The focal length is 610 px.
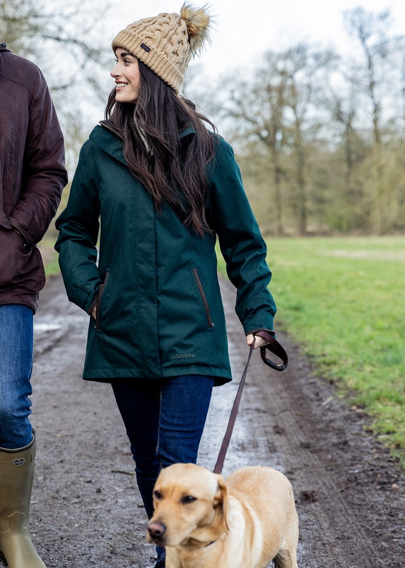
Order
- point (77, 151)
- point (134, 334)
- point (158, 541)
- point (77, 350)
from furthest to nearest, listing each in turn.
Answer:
point (77, 151), point (77, 350), point (134, 334), point (158, 541)

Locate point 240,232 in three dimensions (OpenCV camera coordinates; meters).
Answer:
(0.17, -0.23, 2.81)

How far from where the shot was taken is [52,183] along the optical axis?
306 cm

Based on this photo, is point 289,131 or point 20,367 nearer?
point 20,367

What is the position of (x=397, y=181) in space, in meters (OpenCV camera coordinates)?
(11.40, -5.95, 35.94)

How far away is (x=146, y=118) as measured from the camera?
271 cm

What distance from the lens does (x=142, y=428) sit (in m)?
2.76

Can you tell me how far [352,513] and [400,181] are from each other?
3439cm

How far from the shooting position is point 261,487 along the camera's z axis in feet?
8.27

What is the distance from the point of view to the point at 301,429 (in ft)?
17.5

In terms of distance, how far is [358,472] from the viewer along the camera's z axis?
437cm

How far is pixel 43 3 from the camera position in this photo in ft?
56.0

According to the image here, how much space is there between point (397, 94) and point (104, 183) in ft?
116

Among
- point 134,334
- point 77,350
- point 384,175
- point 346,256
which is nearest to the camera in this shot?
point 134,334

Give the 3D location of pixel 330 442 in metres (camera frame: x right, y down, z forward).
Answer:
(1.04, 1.29, 5.00)

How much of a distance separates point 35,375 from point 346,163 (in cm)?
3802

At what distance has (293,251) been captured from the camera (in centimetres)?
2823

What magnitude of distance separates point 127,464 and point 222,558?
2572 millimetres

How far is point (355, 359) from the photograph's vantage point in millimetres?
7637

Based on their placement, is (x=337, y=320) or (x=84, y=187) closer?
(x=84, y=187)

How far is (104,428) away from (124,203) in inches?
126

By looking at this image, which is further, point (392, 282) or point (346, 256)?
point (346, 256)

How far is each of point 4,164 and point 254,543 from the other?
1.97 metres
